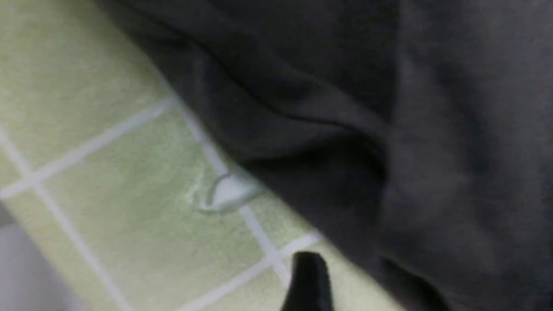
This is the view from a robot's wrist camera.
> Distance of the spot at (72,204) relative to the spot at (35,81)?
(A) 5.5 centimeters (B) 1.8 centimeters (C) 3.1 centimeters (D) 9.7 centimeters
C
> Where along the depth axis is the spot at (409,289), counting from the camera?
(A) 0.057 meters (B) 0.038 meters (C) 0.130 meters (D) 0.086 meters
C
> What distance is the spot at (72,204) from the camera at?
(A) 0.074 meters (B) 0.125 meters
B
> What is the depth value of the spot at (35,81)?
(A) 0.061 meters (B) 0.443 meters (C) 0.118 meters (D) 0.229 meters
C
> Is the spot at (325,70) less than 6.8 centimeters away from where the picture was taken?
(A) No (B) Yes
A
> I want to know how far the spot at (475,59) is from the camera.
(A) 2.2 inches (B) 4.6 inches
B
